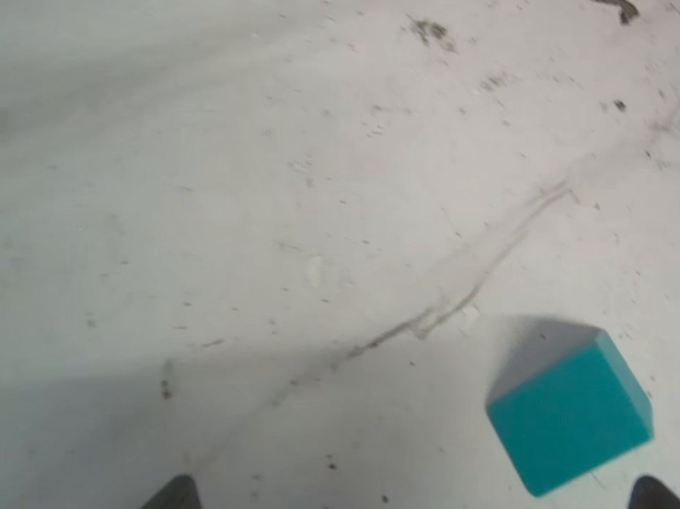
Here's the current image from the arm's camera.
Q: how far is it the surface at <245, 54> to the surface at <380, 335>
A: 0.116 m
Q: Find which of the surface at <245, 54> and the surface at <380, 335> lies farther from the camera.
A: the surface at <245, 54>
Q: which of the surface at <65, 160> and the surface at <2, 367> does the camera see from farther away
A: the surface at <65, 160>
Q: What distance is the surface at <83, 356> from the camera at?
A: 0.150 m
